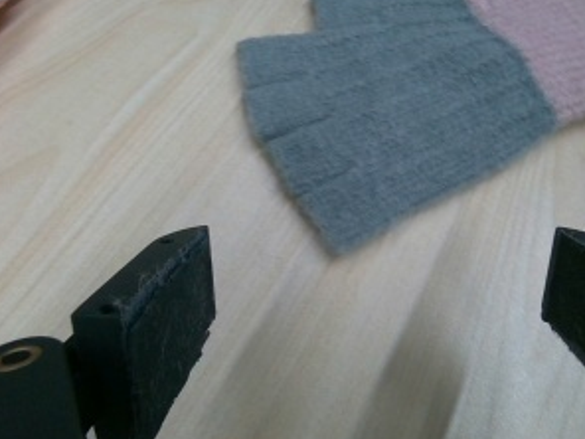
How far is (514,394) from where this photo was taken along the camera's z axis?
0.114 m

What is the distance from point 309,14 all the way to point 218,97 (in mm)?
60

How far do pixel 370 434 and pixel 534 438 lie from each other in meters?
0.045

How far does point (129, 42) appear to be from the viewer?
17.8cm

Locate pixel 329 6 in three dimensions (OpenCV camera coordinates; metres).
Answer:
(0.016, -0.089, 0.179)

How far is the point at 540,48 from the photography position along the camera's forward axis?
15.1 centimetres

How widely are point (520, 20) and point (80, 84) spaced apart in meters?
0.170

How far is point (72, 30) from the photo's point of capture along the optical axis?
0.591 feet

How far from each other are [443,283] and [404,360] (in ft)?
0.090

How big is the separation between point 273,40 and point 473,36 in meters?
0.077

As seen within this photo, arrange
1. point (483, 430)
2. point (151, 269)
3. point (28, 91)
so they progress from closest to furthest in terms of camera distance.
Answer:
point (151, 269)
point (483, 430)
point (28, 91)

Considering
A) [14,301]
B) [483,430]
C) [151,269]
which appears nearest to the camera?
[151,269]

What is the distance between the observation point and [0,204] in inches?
5.69

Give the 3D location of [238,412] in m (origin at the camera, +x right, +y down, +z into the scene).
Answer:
(-0.014, 0.051, 0.115)

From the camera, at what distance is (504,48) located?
15.2 cm

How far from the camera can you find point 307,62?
0.163 metres

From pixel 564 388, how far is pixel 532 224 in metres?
0.053

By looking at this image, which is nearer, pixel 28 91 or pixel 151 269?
pixel 151 269

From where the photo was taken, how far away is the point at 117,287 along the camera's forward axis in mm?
70

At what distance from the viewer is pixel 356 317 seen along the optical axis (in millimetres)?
125

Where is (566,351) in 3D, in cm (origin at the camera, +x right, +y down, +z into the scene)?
(8.2, 3.9, 11.8)

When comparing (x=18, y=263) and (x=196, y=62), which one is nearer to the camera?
(x=18, y=263)

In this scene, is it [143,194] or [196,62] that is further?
[196,62]
